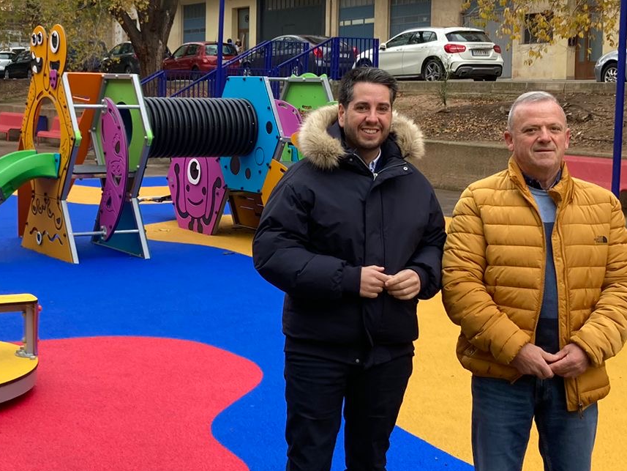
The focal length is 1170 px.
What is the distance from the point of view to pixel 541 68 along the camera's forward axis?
36190mm

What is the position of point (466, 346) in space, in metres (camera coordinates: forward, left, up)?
(3.88, -0.49, -0.36)

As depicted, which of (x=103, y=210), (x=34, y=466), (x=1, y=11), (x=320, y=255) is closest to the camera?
(x=320, y=255)

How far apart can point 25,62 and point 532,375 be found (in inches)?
1727

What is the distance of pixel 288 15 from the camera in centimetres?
4640

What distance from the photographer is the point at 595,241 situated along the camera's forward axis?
383cm

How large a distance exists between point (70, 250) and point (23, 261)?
20.3 inches

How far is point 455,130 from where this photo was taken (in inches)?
841

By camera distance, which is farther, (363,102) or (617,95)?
(617,95)

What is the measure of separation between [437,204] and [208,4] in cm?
4967

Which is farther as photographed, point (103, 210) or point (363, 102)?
point (103, 210)

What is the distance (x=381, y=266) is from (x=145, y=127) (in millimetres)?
7957

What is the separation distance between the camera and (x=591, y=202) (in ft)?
12.8

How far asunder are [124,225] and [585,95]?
12.0 meters

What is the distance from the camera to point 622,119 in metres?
16.1

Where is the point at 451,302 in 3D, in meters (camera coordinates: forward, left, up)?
(3.81, -0.43, -0.21)

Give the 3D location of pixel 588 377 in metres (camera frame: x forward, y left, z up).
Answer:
(3.80, -0.85, -0.44)

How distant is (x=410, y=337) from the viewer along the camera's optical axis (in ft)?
12.2

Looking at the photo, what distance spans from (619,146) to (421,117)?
9.07 meters

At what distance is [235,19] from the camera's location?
50.0 metres

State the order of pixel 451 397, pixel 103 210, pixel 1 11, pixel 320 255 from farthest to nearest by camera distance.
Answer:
pixel 1 11 > pixel 103 210 > pixel 451 397 > pixel 320 255

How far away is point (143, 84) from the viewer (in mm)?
24790

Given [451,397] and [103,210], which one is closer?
[451,397]
